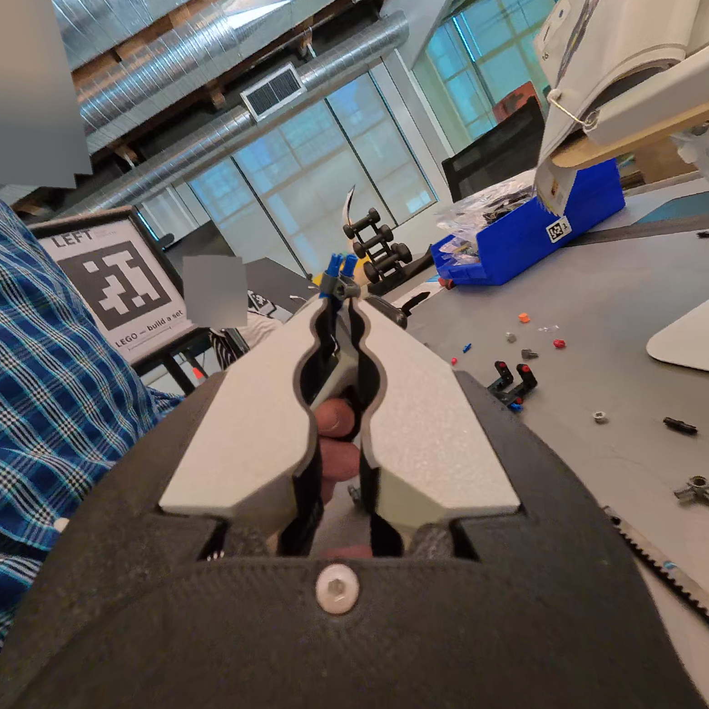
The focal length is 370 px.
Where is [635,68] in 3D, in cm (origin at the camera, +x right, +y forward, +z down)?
(15.6, 20.0, -15.9)

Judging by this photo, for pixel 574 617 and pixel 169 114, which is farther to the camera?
pixel 169 114

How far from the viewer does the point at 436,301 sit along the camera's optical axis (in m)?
0.79

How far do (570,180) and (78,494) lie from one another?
51.6cm

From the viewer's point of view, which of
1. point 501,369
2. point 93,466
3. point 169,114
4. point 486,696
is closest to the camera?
point 486,696

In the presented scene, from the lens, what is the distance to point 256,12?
270.9 centimetres

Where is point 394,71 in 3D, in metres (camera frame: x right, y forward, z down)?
(0.534, 4.726, -3.822)

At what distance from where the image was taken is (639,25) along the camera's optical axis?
20.2 centimetres

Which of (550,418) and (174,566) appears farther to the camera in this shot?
(550,418)

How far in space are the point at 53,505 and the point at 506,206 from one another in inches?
27.39

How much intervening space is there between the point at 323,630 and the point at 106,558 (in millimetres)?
35

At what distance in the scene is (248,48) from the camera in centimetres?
295.2

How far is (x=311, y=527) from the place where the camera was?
212 mm

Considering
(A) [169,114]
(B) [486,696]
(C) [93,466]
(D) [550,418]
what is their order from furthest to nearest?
(A) [169,114] > (D) [550,418] > (C) [93,466] > (B) [486,696]

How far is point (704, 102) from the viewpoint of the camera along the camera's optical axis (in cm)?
19.3

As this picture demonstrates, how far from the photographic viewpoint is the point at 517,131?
1338mm

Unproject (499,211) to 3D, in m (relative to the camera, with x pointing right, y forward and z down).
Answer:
(0.251, 0.627, -0.250)

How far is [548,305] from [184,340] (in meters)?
0.69

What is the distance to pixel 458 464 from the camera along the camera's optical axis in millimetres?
73

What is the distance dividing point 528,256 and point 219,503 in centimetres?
68.2

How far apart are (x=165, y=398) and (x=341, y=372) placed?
10.14 inches

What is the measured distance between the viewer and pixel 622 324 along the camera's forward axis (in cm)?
34.8

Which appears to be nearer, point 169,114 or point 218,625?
point 218,625
